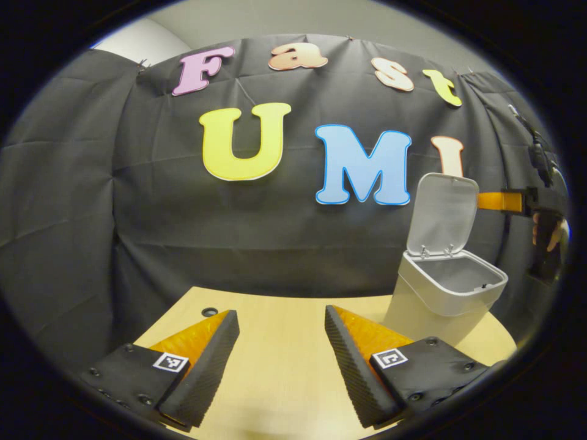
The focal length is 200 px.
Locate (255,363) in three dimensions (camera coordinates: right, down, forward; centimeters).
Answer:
(-8.6, 41.6, 36.7)

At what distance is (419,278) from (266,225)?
55.4cm

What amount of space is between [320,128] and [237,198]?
0.44 metres

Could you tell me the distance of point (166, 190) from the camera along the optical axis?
696 millimetres

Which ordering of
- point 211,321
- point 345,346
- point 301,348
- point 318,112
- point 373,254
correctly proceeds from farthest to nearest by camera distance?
point 373,254 > point 318,112 > point 301,348 > point 211,321 > point 345,346

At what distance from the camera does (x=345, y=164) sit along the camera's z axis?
0.70 meters

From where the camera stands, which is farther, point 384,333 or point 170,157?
point 170,157

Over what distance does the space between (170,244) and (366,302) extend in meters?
0.87

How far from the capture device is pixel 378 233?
0.74m

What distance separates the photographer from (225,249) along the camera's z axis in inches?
29.14

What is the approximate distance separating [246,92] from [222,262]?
82.5 cm

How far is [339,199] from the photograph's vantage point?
2.364 ft

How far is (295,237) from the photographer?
739 mm

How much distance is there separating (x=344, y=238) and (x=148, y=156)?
0.95m

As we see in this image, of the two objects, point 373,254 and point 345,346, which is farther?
point 373,254

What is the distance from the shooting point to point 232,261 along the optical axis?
749 mm

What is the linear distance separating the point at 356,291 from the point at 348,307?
15.7cm

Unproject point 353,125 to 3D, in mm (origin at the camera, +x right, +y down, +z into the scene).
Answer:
(248, -427, 675)

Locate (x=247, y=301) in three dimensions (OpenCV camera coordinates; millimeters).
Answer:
(-172, 356, 676)

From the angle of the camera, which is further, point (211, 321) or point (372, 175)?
point (372, 175)

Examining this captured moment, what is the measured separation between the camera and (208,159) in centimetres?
68.2

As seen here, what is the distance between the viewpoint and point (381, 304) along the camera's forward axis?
0.64 meters

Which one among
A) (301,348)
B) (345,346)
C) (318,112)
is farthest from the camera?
(318,112)
